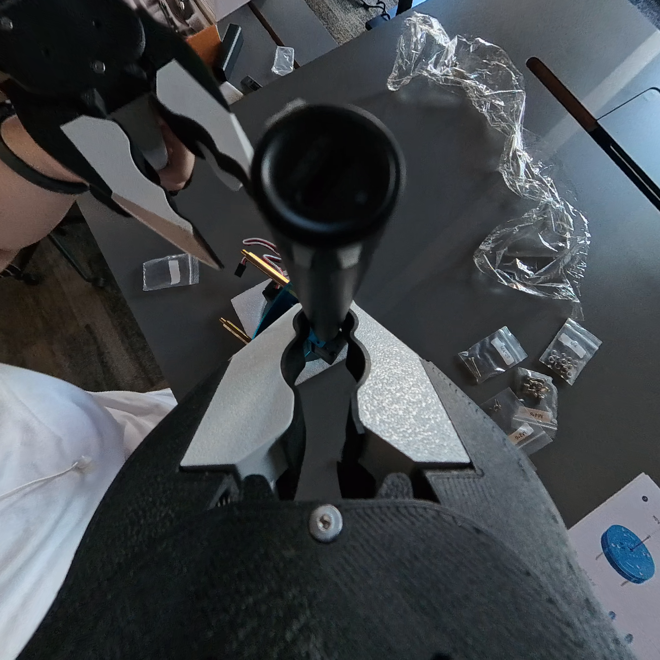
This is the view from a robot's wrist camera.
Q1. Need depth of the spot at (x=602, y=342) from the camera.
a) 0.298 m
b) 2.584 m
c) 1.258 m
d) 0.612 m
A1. a

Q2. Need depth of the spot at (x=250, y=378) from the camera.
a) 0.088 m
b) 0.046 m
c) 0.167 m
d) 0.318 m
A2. a

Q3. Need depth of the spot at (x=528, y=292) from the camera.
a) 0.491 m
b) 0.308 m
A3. b

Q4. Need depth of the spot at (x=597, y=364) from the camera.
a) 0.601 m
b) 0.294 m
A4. b

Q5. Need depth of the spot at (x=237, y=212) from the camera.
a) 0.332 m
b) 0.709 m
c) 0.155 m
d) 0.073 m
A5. a

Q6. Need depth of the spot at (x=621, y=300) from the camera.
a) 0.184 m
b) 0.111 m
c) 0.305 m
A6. c

